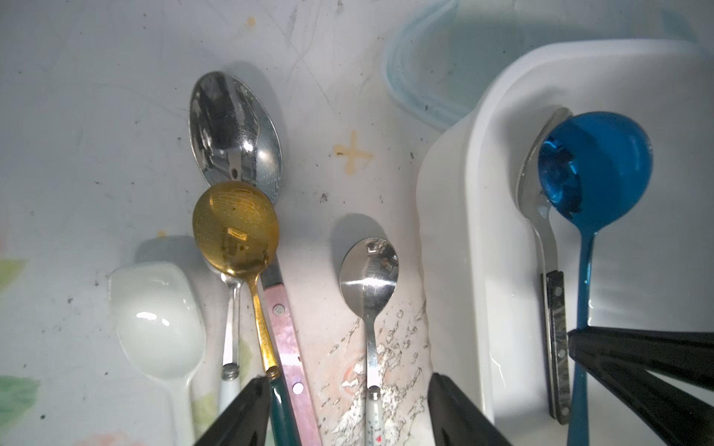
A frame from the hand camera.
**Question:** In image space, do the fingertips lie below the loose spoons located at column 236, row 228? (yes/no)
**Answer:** Yes

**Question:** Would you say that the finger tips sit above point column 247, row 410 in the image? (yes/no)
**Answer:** Yes

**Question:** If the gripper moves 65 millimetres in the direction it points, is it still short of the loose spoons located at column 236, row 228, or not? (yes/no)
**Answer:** No

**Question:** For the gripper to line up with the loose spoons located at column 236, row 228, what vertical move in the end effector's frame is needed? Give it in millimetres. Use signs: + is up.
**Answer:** 34

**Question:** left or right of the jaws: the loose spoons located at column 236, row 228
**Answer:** left

